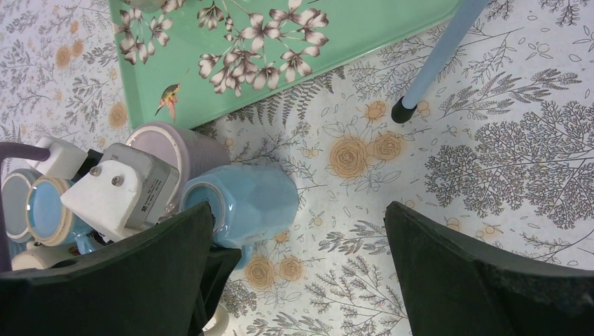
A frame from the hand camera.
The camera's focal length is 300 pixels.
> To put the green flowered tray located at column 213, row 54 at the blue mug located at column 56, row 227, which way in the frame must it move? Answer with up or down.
Down
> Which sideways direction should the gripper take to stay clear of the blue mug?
Right
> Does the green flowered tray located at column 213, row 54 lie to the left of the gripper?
Yes
